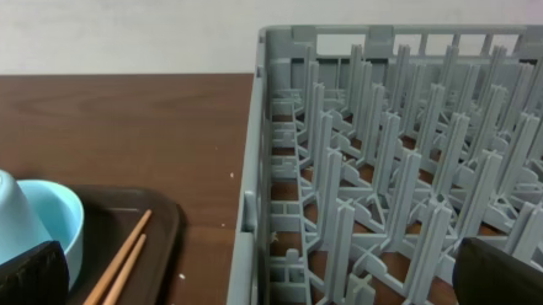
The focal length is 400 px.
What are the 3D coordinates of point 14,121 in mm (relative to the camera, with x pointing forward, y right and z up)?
(484, -325, 39)

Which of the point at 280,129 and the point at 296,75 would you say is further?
the point at 296,75

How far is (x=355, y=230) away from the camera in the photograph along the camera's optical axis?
1.062 ft

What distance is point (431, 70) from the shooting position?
0.474 meters

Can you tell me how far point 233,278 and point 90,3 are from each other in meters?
0.517

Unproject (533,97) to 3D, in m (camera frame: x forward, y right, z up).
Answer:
(0.468, 0.301, 0.063)

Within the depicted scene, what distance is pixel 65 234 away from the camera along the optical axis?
30.1 cm

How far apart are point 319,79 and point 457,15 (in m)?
0.226

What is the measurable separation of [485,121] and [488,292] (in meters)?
0.335

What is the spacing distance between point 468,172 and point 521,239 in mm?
132

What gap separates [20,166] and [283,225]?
11.37 inches

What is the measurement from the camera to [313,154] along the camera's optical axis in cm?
39.9

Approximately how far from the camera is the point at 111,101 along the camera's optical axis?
1.740 ft

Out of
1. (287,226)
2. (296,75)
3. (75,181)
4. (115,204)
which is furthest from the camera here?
(296,75)

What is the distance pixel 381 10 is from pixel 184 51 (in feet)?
0.948

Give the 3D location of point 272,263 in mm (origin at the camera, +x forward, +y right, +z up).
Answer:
(289, 0, -79)

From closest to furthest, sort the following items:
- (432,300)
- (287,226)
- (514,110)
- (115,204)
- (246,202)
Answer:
(246,202), (432,300), (287,226), (115,204), (514,110)

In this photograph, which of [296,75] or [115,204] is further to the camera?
[296,75]

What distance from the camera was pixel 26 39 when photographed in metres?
0.571

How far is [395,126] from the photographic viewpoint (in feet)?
1.062

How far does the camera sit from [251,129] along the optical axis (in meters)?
0.277

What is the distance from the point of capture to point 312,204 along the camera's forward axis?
1.140ft
